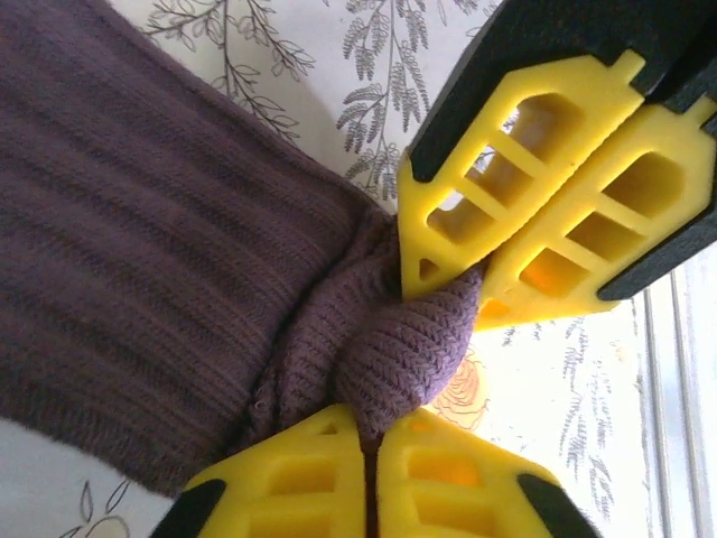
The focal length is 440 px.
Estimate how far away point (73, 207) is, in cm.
8.5
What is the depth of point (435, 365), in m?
0.08
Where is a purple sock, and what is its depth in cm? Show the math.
Pixel: (146, 258)
Endpoints: (52, 437), (267, 128)
Apparent size = sqrt((267 - 52)**2 + (437 - 128)**2) = 376 px
Real size ~ 8.1 cm
Depth = focal length * real size / apparent size = 440 * 8.1 / 376 = 9.5 cm
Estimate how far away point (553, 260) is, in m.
0.09
